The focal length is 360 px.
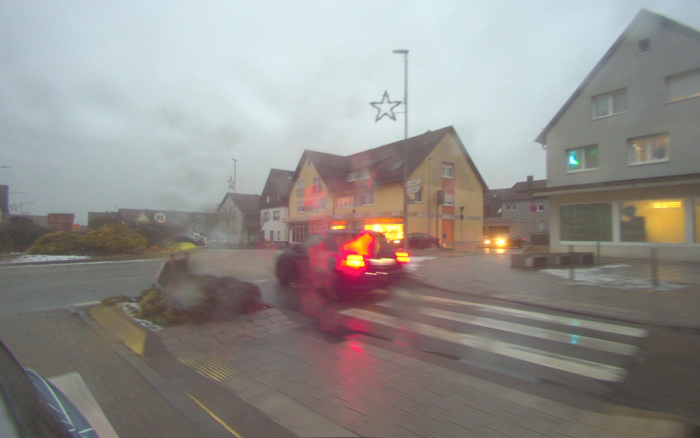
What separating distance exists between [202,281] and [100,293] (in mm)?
2535

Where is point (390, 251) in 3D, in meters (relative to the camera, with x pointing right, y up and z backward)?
(0.88, -0.63, -6.99)

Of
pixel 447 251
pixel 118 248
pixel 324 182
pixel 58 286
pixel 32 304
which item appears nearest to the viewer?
pixel 32 304

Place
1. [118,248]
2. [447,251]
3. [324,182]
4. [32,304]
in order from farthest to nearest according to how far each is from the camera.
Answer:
[324,182]
[447,251]
[118,248]
[32,304]

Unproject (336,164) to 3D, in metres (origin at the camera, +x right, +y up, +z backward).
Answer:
(-1.14, 6.92, -49.02)

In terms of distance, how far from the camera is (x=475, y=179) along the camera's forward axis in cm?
3993

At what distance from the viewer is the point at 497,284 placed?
9.07m

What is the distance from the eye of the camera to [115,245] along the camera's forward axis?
15.0m

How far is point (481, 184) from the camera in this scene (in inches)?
1590

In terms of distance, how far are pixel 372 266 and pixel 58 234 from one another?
59.4 feet

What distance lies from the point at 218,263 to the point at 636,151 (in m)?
21.9

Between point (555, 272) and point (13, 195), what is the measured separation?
74.7 metres

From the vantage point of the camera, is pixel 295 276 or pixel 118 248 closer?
pixel 295 276

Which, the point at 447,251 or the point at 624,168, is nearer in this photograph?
the point at 624,168

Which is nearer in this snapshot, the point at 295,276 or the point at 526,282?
the point at 295,276

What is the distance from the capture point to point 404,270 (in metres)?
7.03

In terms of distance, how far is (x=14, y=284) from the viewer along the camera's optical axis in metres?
9.43

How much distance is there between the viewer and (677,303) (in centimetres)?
665

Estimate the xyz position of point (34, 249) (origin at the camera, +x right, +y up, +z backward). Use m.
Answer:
(-12.37, -1.21, -14.49)

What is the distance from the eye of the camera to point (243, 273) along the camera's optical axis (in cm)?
1192

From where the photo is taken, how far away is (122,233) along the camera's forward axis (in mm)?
15627

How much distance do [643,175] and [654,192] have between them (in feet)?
3.25

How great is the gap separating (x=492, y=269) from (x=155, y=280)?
10353 millimetres
